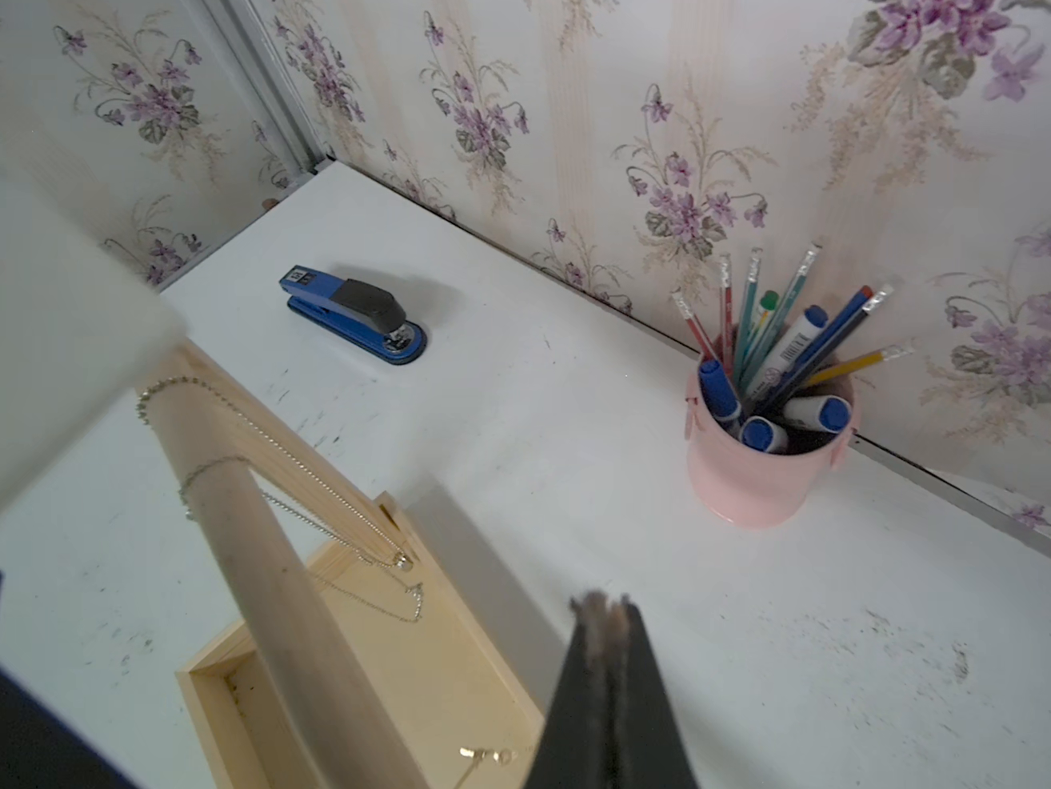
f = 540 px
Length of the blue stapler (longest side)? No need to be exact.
~15cm

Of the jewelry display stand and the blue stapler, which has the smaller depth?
the jewelry display stand

